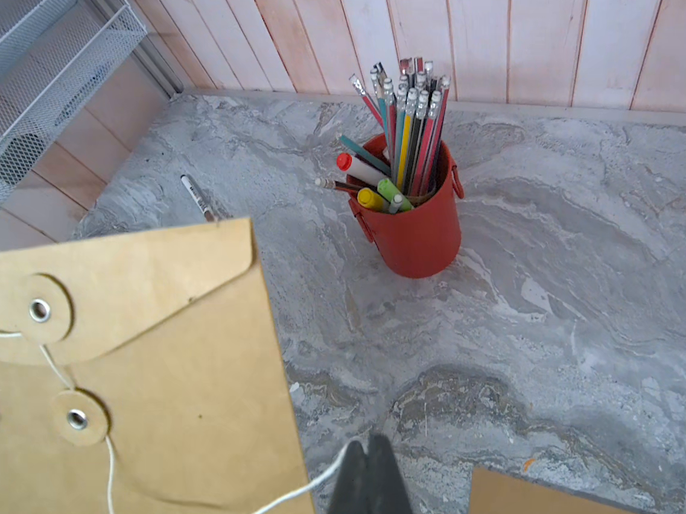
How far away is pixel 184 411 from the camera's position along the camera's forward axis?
0.160m

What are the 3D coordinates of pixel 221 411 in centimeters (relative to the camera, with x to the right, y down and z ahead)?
(-4.4, 5.3, 15.6)

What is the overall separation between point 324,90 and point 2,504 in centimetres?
60.0

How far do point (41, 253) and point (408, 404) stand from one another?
31.5 cm

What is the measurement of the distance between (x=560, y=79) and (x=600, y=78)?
43mm

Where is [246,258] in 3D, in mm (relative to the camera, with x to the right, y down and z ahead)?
(-31, 0, 134)

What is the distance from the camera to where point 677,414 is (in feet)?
1.007

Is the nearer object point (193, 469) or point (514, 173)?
point (193, 469)

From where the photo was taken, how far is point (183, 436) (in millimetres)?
163

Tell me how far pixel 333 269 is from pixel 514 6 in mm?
346

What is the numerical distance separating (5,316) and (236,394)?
0.090 m

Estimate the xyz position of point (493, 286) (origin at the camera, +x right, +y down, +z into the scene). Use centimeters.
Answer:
(15.4, 2.7, 40.4)

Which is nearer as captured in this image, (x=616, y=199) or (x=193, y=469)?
(x=193, y=469)

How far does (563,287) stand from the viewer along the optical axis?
380mm

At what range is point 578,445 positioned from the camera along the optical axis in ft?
1.059

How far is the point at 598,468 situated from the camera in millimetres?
311

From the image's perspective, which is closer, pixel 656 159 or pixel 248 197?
pixel 656 159

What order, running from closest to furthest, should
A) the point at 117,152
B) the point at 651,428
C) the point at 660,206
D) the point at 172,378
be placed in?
the point at 172,378, the point at 651,428, the point at 660,206, the point at 117,152

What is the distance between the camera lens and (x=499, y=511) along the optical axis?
0.319 m

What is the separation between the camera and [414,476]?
356 mm

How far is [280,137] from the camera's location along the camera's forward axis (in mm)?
624

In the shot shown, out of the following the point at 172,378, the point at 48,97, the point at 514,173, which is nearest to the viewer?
the point at 172,378

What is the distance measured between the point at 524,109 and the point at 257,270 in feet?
1.545
